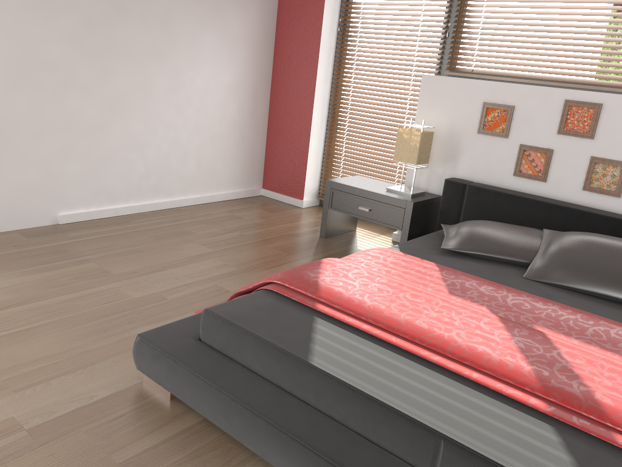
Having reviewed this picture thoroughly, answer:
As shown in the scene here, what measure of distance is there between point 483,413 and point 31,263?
7.97 ft

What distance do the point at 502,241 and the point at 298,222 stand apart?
182 centimetres

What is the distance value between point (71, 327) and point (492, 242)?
2030 millimetres

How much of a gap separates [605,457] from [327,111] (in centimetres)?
368

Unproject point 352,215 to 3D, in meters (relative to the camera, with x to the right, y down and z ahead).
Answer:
(0.28, -0.12, 3.69)

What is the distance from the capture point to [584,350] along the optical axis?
177cm

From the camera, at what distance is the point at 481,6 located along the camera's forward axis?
363cm

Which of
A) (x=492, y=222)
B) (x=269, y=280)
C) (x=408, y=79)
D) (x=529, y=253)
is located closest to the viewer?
(x=269, y=280)

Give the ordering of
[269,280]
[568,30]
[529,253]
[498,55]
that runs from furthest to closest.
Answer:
[498,55], [568,30], [529,253], [269,280]

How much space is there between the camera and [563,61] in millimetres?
3365

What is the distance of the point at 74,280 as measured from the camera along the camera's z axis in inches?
107

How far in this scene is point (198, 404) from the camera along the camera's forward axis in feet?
5.61

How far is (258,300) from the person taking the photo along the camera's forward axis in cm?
199

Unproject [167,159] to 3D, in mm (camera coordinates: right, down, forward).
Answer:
(-1080, -562, 4068)

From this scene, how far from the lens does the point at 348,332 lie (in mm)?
1821

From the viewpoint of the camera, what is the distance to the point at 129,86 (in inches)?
144

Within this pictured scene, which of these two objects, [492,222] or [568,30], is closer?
[492,222]

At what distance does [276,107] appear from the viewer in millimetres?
4693

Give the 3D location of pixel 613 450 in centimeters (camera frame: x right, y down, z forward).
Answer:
(76, 55, 136)

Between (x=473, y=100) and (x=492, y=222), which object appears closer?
(x=492, y=222)

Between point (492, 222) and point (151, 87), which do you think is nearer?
point (492, 222)

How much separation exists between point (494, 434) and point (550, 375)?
0.33m

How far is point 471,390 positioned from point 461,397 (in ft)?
0.19
